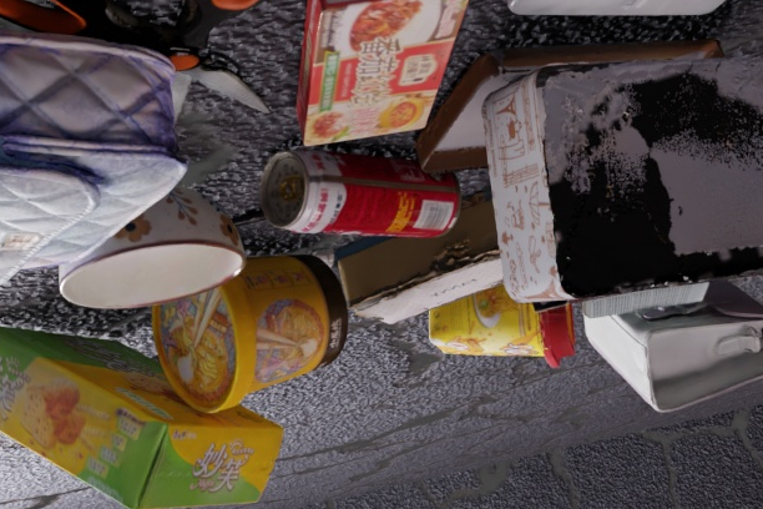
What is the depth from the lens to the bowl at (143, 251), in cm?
71.6
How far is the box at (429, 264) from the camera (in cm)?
94.1
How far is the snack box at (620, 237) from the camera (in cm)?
83.7
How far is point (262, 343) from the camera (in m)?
0.827
